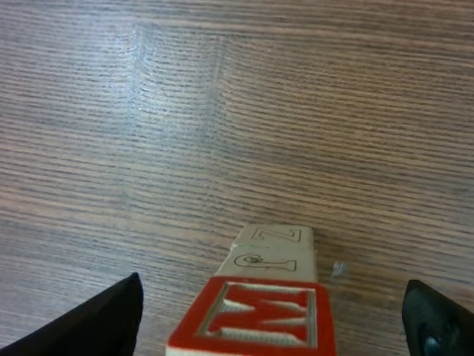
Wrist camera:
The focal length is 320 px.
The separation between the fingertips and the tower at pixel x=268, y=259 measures 1.1 cm.
